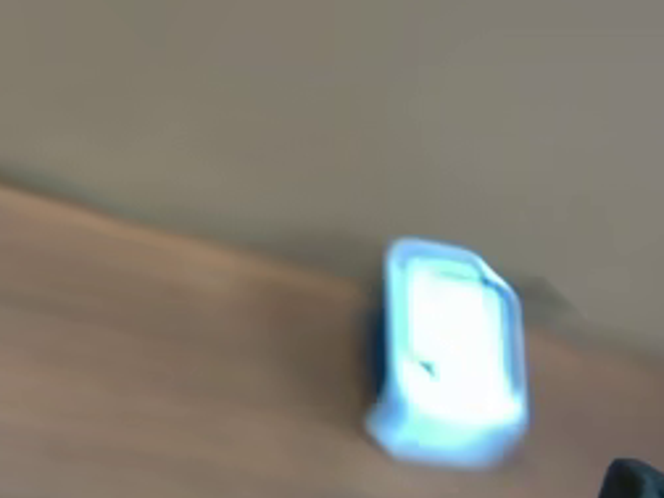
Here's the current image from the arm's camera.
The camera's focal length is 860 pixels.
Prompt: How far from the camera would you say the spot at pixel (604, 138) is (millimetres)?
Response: The camera is 625 mm from the spot at pixel (604, 138).

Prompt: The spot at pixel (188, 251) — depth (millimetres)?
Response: It's 644 mm away.

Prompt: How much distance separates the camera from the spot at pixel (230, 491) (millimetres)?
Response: Roughly 539 mm from the viewpoint.

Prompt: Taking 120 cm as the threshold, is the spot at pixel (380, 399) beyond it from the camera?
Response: no

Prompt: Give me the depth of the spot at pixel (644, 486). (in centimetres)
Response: Close to 9.3 cm.

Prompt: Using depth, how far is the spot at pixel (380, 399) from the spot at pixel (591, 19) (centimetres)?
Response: approx 27.9 cm

